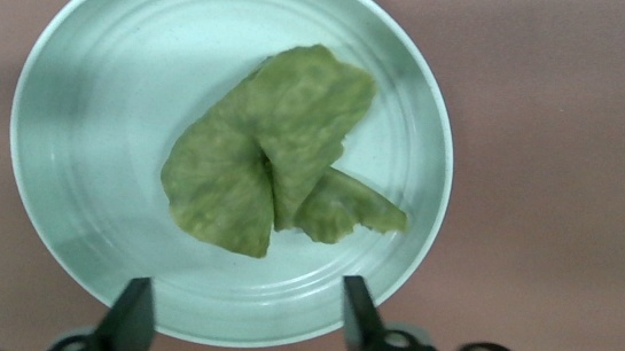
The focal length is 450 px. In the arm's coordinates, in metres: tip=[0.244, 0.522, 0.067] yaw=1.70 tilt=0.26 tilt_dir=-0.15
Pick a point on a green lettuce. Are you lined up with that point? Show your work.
Green lettuce: at (275, 151)
Going straight down, the gripper lands at: (258, 232)
Error right in the image ≈ 0.008 m
Error up in the image ≈ 0.041 m
Image right, in the arm's axes = (cos(yaw), sin(yaw)) = (cos(1.70), sin(1.70)) = (-0.129, 0.992)
Image up, in the arm's axes = (-sin(yaw), cos(yaw)) = (-0.992, -0.129)
Move = error right × image right + error up × image up = 0.008 × (-0.129, 0.992) + 0.041 × (-0.992, -0.129) = (-0.042, 0.003) m
Target = tip + move = (0.244, 0.522) + (-0.042, 0.003) = (0.202, 0.525) m
Length of the move = √((-0.042)² + 0.003²) = 0.042 m
Lined up (within 0.02 m)? 0.042 ≥ 0.02, so no
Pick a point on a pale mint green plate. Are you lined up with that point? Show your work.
Pale mint green plate: at (80, 141)
Going straight down, the gripper lands at: (258, 232)
Error right in the image ≈ -0.090 m
Error up in the image ≈ 0.032 m
Image right, in the arm's axes = (cos(yaw), sin(yaw)) = (cos(1.70), sin(1.70)) = (-0.129, 0.992)
Image up, in the arm's axes = (-sin(yaw), cos(yaw)) = (-0.992, -0.129)
Move = error right × image right + error up × image up = -0.090 × (-0.129, 0.992) + 0.032 × (-0.992, -0.129) = (-0.020, -0.093) m
Target = tip + move = (0.244, 0.522) + (-0.020, -0.093) = (0.224, 0.429) m
Length of the move = √((-0.020)² + (-0.093)²) = 0.095 m
Lined up (within 0.02 m)? 0.095 ≥ 0.02, so no
